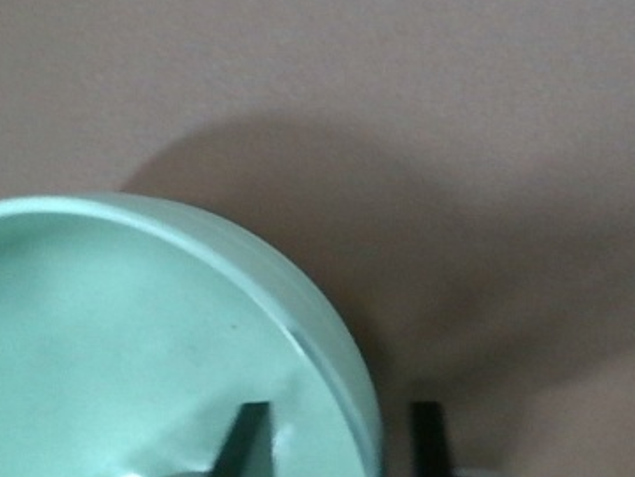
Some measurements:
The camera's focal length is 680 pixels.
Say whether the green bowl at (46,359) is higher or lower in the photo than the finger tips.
Higher
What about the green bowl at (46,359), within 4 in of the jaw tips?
Yes
